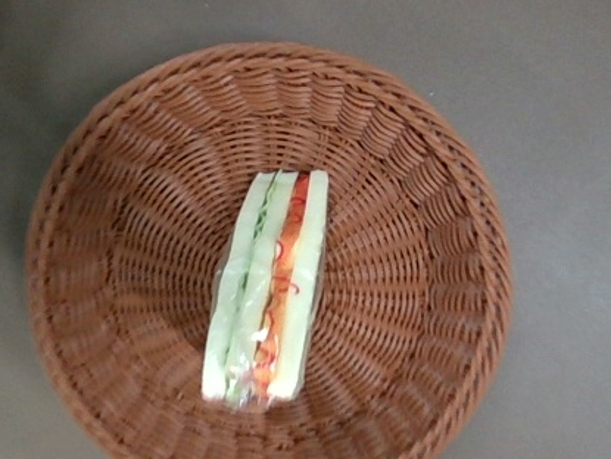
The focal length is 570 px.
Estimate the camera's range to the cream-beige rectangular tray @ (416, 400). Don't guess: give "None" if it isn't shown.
None
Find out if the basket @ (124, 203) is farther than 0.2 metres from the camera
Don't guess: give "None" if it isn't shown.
Yes.
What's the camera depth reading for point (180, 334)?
0.383 metres.
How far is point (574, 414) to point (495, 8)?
0.277 metres.
